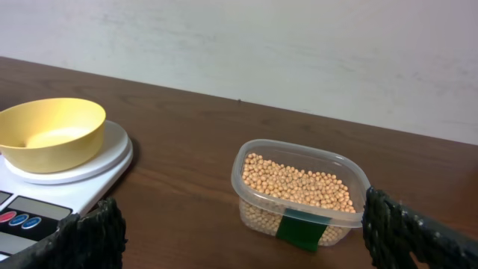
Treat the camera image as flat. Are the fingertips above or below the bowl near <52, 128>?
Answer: The fingertips appear below the bowl near <52, 128> in the camera image.
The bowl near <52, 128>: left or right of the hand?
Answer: Looks like left.
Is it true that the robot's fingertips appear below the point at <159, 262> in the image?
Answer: No.
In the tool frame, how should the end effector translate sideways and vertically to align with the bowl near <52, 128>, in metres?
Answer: The sideways and vertical offset from the gripper's axis to the bowl near <52, 128> is 0.253 m left and 0.059 m down.
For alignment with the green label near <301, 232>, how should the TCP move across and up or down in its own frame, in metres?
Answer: Move the gripper 0.070 m right and 0.136 m down.
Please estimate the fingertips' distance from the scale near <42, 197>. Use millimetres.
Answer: 276 mm in a straight line.
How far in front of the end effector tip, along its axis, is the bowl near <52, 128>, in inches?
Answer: Roughly 9.0 in.
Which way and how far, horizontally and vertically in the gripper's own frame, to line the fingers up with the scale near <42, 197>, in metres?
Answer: In the end effector's frame, pointing the fingers straight at the scale near <42, 197> calls for a shift of 0.216 m left and 0.104 m down.
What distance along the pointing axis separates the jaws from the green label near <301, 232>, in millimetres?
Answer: About 123 mm.
